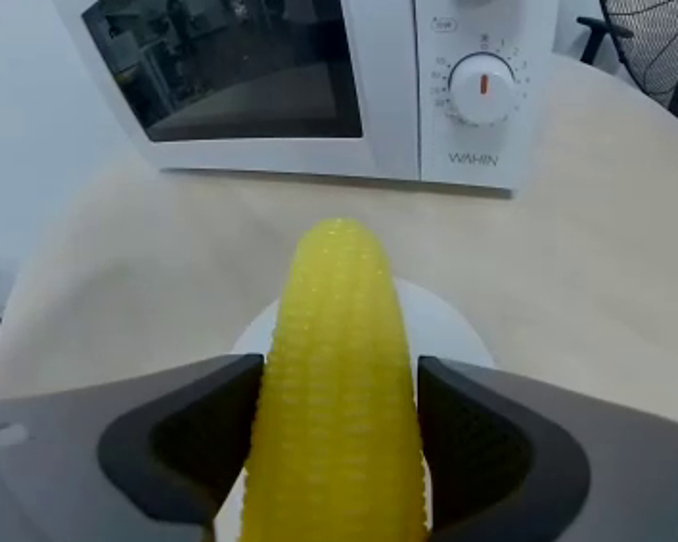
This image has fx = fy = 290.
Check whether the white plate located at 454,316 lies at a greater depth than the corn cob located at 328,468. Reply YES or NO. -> YES.
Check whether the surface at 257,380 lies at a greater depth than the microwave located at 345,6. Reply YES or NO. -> NO.
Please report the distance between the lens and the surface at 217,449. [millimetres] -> 71mm.
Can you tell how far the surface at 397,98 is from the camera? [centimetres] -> 16.4cm.
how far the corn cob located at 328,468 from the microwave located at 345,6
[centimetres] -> 21.1cm.
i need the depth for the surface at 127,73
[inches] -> 8.4in.
